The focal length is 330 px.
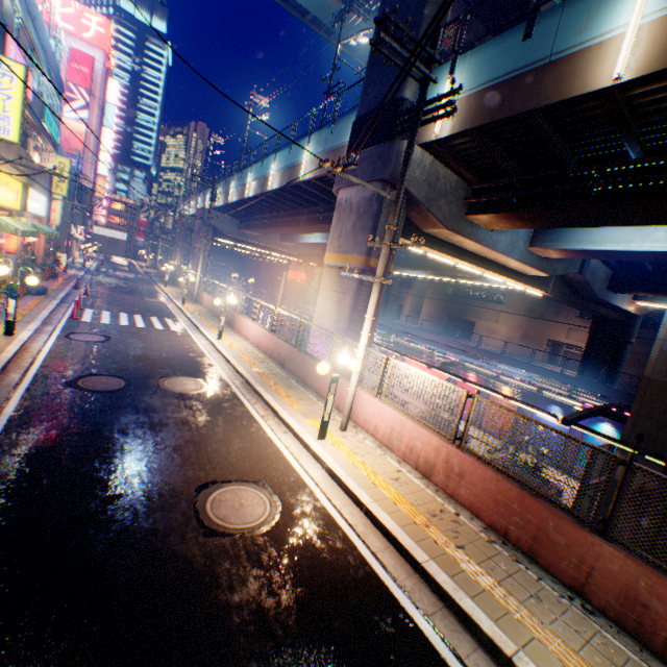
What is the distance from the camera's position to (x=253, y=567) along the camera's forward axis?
4531mm

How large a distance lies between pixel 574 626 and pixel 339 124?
19070 mm

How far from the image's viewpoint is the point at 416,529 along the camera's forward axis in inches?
225

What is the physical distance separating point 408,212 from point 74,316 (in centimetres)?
1538

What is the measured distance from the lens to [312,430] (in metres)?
8.60

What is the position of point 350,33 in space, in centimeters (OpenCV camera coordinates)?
(134, -2330, 2594)

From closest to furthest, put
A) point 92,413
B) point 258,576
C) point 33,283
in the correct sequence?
point 258,576
point 92,413
point 33,283

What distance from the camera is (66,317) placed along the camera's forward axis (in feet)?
49.1

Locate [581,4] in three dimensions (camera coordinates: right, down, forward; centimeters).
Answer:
(593, -788, 800)

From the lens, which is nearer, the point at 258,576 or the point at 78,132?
the point at 258,576

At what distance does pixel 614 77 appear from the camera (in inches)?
282

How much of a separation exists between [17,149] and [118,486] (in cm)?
1686

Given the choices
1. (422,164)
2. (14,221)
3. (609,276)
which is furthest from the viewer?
(609,276)

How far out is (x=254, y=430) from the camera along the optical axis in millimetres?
8367

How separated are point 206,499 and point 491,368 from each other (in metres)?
21.8

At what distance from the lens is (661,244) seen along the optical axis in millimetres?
13008

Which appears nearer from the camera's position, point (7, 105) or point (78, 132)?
point (7, 105)

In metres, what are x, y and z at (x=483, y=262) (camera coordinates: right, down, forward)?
(7.99, -3.81, 17.81)

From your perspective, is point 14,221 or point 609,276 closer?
point 14,221

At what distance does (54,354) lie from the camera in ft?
34.0

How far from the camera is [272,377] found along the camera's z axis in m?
12.3

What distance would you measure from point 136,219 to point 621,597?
89.5 m

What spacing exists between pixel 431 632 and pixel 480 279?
37891 millimetres
